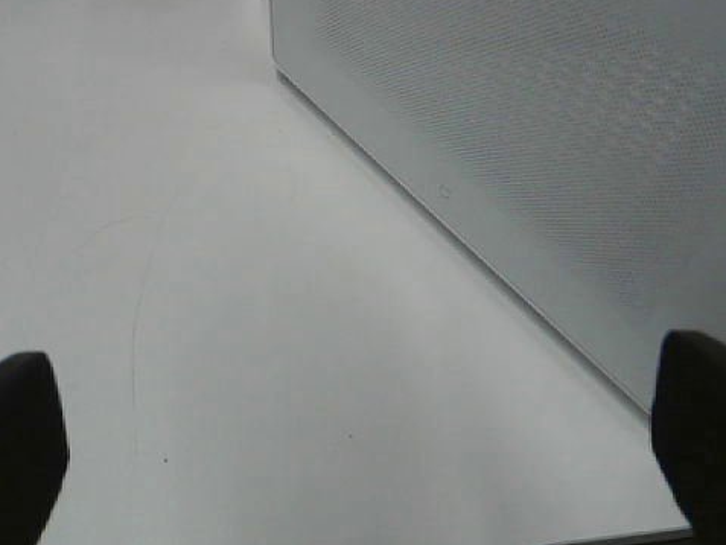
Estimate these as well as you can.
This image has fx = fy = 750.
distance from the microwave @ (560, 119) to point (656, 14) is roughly 7.2 cm
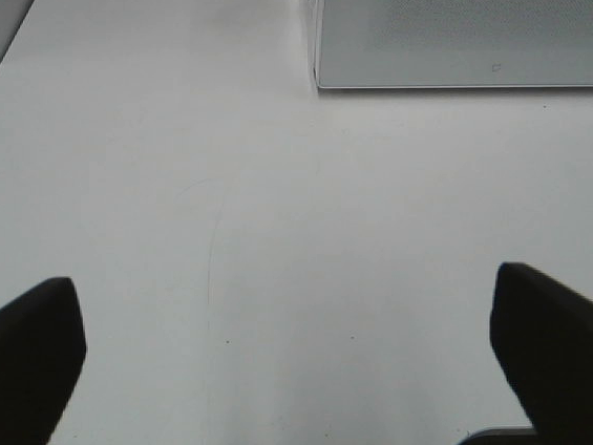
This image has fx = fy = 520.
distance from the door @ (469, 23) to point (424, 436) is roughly 36.5 cm
